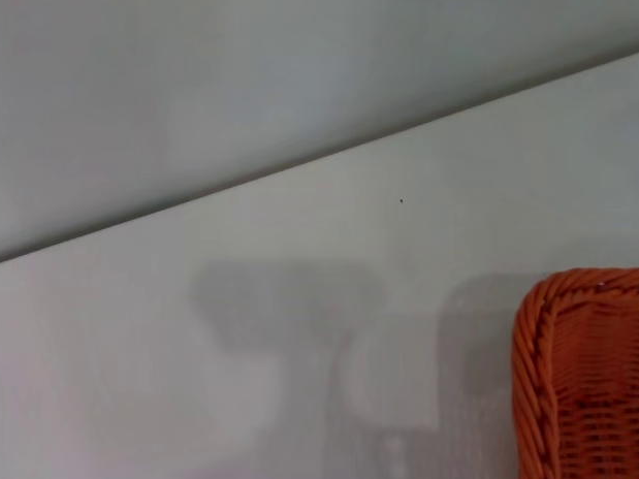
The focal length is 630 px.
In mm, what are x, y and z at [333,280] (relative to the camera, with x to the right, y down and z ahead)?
(8, 24, 363)

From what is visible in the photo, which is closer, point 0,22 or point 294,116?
point 0,22

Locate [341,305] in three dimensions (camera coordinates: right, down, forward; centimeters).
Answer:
(1.2, 3.7, 35.6)

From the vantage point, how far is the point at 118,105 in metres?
0.304

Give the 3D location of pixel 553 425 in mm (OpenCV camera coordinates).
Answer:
(88, 70, 239)

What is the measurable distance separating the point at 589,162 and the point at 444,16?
128mm

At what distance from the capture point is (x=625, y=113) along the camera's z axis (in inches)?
15.95

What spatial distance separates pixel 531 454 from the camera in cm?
23.6

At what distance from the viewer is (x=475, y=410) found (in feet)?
1.076

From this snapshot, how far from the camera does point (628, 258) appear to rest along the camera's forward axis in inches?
14.23

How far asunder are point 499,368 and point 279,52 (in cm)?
20.2

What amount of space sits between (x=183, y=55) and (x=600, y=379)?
25.6cm

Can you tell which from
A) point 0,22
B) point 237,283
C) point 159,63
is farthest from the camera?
point 237,283

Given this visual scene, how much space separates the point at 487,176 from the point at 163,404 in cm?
23.1

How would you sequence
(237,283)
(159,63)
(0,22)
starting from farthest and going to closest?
(237,283) > (159,63) > (0,22)

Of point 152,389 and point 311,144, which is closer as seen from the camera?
point 152,389

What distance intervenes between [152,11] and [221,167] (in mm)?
144

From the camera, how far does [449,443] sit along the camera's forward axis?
322mm

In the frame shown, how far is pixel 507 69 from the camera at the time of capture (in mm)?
429

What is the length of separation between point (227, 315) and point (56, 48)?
16.6cm

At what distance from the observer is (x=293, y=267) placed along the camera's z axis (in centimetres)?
36.8

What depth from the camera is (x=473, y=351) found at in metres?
0.341
